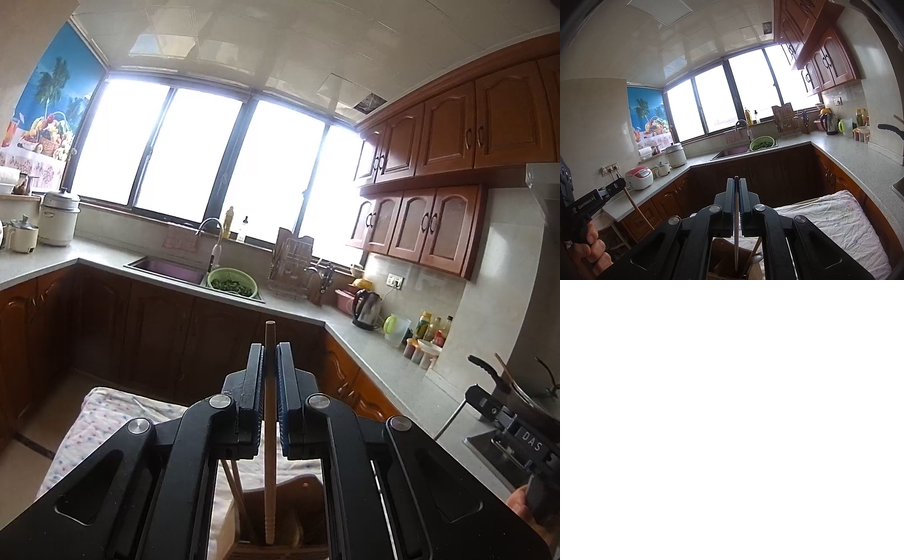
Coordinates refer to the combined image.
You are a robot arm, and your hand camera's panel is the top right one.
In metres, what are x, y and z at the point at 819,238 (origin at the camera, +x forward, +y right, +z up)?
(0.044, 0.043, -0.045)

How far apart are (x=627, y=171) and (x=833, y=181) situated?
1.903 metres

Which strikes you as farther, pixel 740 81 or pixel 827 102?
pixel 740 81

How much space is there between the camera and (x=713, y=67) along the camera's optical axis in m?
1.940

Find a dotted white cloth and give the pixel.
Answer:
[839,217]

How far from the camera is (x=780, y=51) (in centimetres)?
162.7

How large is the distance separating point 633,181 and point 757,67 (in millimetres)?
2260

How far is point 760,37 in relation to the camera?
1424 mm

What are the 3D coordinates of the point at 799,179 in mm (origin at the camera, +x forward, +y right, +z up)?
(1276, 698, -344)

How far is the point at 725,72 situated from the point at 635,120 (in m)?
1.633

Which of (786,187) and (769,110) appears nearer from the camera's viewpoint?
(786,187)

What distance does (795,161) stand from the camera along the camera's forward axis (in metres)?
1.251

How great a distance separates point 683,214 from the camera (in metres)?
1.270

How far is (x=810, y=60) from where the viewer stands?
1004 mm

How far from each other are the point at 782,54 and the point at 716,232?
2332 mm

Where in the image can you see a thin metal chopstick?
[737,234]

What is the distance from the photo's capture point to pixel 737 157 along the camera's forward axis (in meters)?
1.416

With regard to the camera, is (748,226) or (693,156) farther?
(693,156)

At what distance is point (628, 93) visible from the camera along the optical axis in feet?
4.660

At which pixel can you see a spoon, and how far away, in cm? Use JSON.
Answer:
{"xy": [756, 257], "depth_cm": 19.9}
